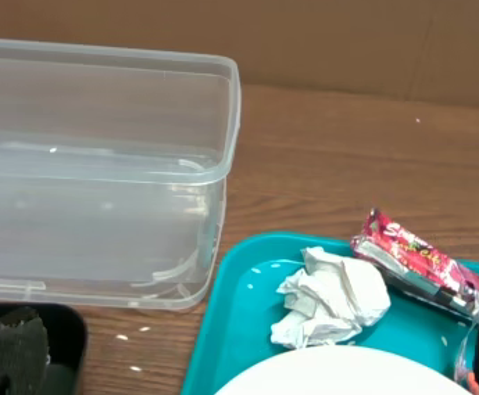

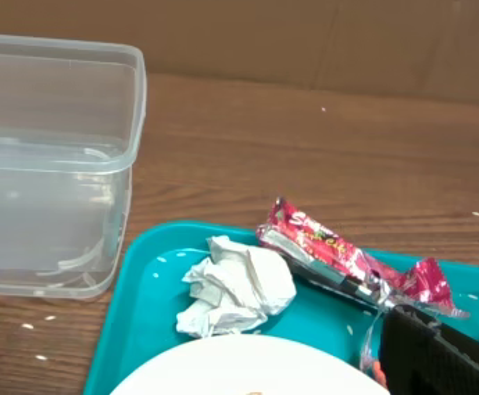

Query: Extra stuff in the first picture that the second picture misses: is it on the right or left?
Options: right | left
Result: left
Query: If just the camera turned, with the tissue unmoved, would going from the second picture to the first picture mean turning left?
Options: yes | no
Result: yes
